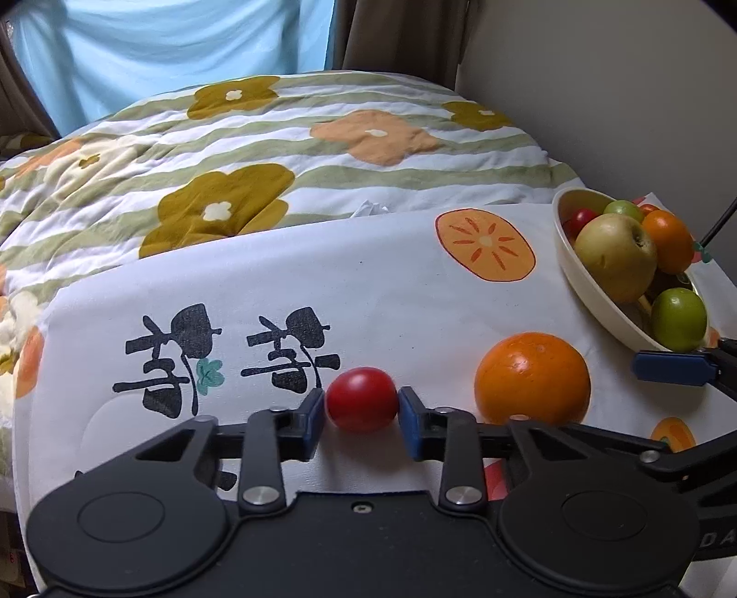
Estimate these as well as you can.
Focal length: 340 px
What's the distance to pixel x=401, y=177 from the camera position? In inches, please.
23.9
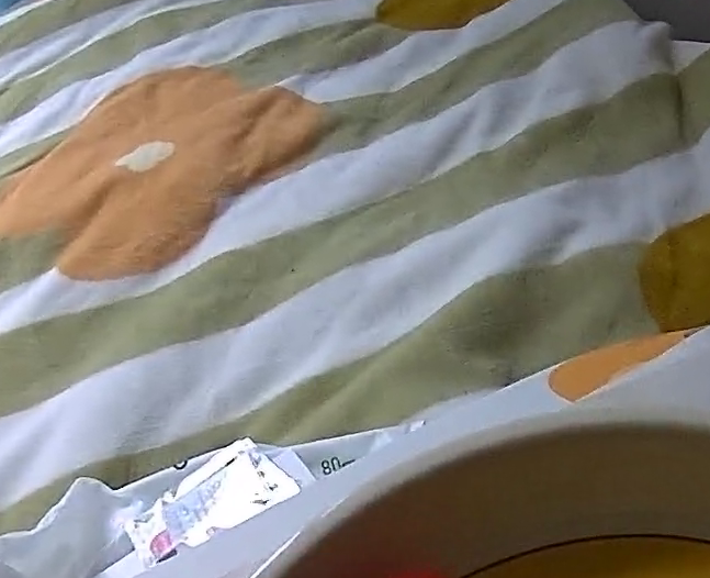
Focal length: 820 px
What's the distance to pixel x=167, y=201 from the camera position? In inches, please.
24.2
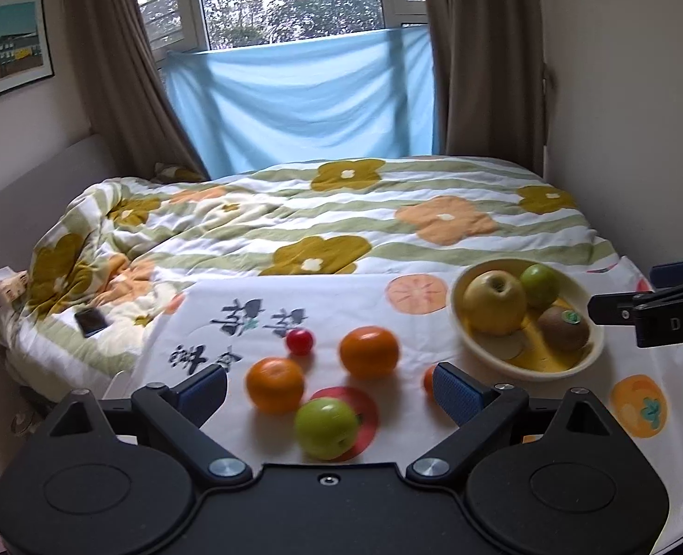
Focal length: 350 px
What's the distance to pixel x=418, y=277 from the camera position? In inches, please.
18.5
